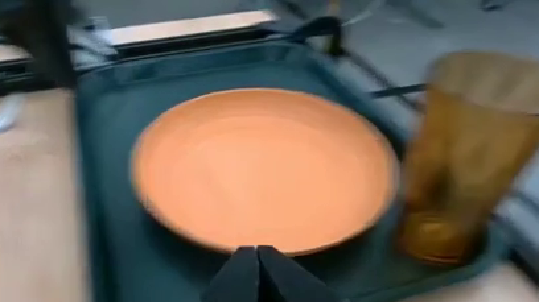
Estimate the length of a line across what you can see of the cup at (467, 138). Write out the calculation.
Actual size ≈ 16.2 cm
Edges: (399, 243), (521, 58)
Size in pixels = √((521 − 399)² + (243 − 58)²) = 222 px
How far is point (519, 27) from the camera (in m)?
2.624
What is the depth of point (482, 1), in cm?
294.0
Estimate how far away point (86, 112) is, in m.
0.524
